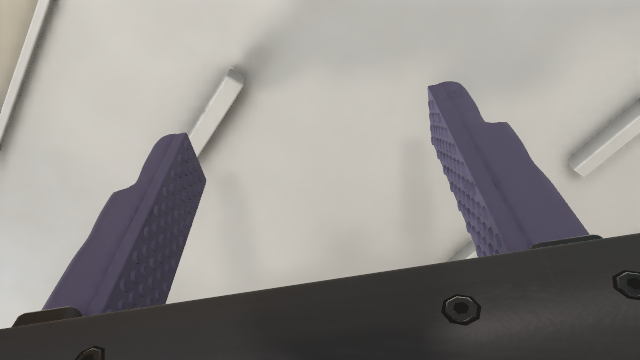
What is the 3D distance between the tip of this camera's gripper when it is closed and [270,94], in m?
0.057

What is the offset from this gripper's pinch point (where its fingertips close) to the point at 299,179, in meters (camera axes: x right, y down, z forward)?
(-0.007, 0.014, 0.075)

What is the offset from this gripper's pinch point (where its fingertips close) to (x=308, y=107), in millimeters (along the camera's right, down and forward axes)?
(-2, -17, 53)

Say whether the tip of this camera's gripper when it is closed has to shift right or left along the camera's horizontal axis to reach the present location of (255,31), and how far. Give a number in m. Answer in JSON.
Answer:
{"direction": "left", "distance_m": 0.022}

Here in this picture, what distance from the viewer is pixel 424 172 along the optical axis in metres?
0.225

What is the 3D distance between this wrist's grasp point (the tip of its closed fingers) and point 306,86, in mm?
54

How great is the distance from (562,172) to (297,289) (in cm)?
20.0

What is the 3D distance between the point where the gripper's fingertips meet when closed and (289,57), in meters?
0.055

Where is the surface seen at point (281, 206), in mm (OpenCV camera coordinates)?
(-20, 13, 237)

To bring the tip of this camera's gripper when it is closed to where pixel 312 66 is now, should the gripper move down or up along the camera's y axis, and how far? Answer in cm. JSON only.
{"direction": "up", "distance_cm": 3.3}

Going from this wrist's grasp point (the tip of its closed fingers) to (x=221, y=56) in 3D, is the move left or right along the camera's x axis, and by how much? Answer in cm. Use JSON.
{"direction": "left", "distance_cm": 3.7}

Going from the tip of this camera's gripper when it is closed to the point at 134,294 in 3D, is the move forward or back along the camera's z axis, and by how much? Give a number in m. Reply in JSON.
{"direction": "back", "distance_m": 0.050}

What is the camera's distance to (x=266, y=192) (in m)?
0.232

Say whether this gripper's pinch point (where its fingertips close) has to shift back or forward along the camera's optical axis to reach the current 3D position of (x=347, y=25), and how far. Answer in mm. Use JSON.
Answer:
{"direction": "forward", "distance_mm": 33}

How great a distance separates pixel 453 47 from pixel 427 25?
0.048ft

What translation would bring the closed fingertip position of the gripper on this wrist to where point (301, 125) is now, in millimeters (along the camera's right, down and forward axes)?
(-5, -10, 58)

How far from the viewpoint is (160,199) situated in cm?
12.4

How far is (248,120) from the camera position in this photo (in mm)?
209

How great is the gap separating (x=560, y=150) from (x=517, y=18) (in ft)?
0.229

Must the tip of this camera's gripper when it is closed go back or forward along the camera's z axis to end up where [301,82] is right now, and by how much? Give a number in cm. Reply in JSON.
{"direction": "forward", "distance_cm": 4.6}
